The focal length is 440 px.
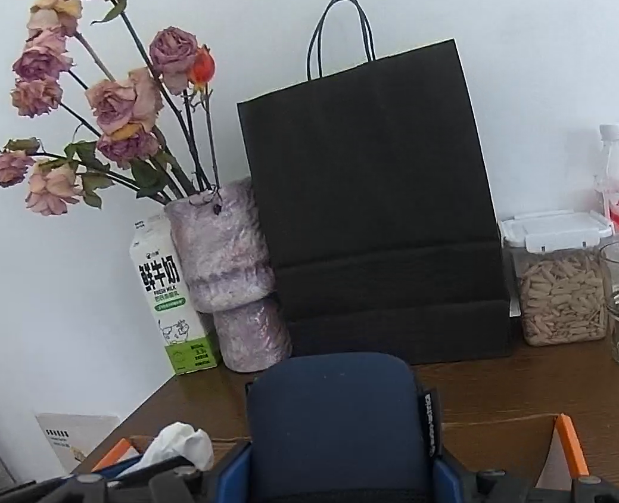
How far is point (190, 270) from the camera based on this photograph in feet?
1.75

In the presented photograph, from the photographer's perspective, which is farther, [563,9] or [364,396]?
[563,9]

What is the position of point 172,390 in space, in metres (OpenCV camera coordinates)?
(-0.192, 0.185, 0.570)

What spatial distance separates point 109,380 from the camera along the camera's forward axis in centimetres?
85.1

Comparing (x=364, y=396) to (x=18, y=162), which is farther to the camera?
(x=18, y=162)

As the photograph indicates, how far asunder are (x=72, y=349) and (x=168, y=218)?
54.5 centimetres

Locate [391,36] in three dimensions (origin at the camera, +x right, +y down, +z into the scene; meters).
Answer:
(0.092, -0.266, 0.488)

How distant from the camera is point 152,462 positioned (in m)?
0.18

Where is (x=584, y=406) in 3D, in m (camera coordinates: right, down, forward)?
(0.230, 0.120, 0.302)

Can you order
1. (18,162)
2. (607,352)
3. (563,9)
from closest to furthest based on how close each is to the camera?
(607,352), (563,9), (18,162)

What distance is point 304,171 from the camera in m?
0.47

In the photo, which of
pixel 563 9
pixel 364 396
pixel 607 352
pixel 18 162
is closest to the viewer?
pixel 364 396

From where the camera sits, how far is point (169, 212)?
20.87 inches

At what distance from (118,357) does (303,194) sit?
0.57 m

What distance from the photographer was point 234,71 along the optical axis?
0.57 m

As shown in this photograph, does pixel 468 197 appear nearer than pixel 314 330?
Yes

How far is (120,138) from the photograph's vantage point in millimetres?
420

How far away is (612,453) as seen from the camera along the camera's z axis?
0.24m

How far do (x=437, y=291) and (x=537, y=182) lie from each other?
0.628 feet

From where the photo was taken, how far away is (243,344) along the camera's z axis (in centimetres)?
55.5

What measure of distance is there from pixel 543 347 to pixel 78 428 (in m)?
1.07

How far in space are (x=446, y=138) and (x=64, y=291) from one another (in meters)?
0.79

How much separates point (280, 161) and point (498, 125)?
253 millimetres
